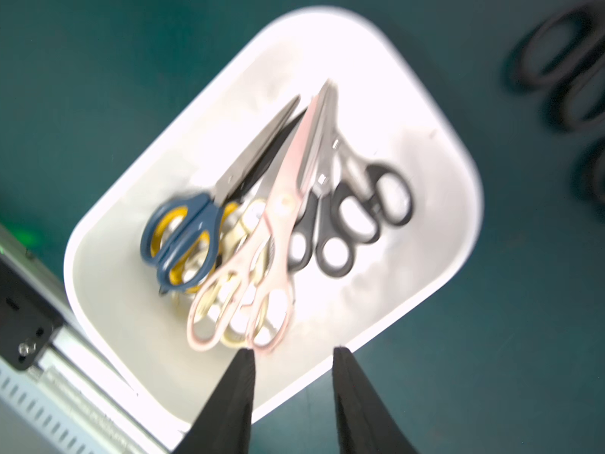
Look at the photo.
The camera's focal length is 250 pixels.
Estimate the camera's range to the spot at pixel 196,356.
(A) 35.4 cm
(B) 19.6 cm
(B)
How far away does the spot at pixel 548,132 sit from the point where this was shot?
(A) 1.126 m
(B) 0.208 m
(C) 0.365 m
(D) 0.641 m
(B)
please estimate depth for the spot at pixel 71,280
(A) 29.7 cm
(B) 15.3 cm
(B)
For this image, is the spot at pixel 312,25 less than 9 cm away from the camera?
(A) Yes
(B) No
(B)
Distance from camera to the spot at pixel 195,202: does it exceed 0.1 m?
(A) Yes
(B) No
(A)
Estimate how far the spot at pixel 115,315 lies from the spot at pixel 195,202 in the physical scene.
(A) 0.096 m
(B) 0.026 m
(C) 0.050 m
(A)
